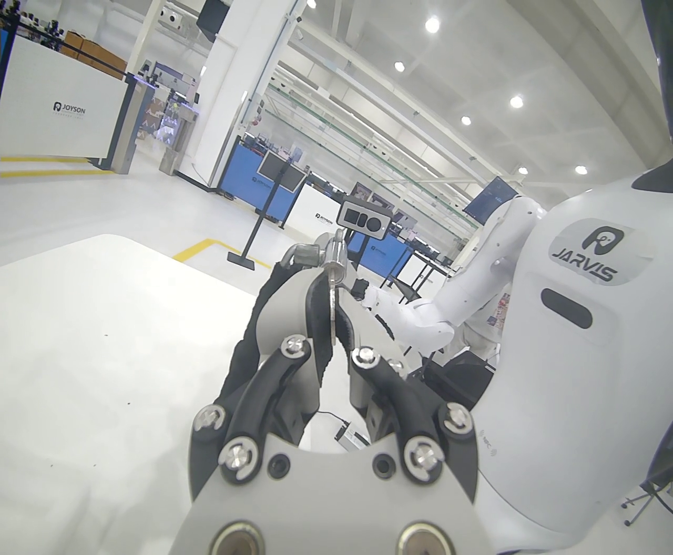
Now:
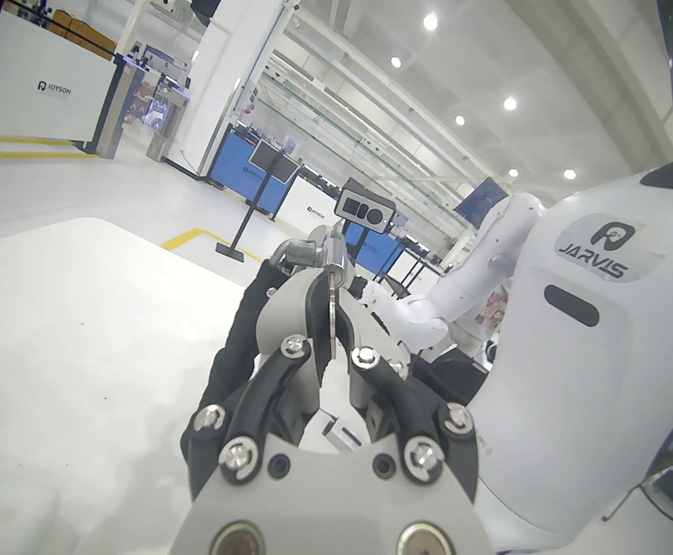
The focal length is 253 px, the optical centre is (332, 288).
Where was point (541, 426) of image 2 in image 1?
[542, 426]
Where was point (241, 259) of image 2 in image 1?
[251, 267]
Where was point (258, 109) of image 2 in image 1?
[265, 120]
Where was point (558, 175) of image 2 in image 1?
[569, 171]
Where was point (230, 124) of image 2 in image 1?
[238, 136]
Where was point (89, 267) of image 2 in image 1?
[110, 281]
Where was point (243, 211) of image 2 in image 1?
[253, 220]
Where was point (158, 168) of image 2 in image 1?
[171, 181]
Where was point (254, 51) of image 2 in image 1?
[260, 64]
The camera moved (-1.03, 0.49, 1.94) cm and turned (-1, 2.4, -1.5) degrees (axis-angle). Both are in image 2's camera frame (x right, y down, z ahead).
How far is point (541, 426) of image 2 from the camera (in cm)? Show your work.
Match in image 1: (542, 426)
Lens distortion: too large to triangulate
Estimated depth ≈ 28.1 cm
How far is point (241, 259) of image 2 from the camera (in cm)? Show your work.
Match in image 1: (251, 267)
Lens distortion: small
Without the rotation = (251, 267) rotated by (1, -2.4, 1.5) degrees = (240, 260)
Parallax in x = 240 - 241 = -1 px, too small to triangulate
Estimated depth ≈ 267.0 cm
